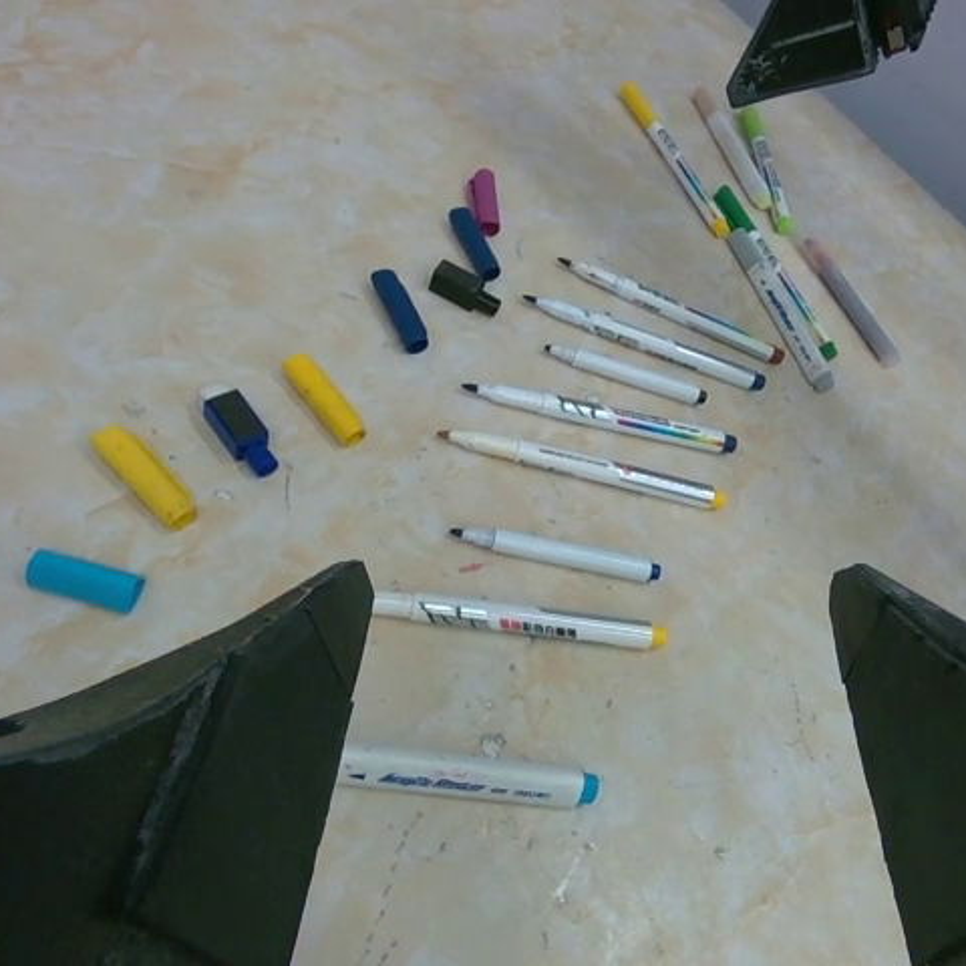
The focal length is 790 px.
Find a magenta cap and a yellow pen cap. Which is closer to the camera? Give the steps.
Magenta cap: at (481, 182), depth ≈ 41.8 cm
Yellow pen cap: at (119, 447), depth ≈ 26.3 cm
Compare the depths: 26.3 < 41.8
Closer: yellow pen cap
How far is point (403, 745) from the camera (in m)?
0.256
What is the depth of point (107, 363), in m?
0.289
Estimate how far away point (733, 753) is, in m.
0.302
